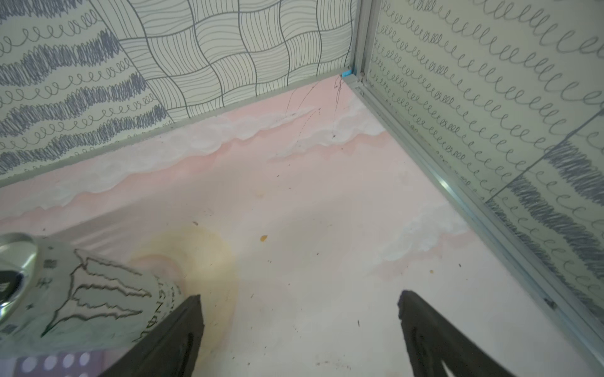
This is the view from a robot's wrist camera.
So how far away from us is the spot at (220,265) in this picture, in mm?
247
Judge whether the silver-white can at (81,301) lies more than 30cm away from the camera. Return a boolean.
False
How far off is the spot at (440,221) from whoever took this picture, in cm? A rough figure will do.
25
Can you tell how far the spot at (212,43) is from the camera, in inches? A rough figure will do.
13
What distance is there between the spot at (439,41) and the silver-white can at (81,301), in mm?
444
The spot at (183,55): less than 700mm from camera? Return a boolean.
True
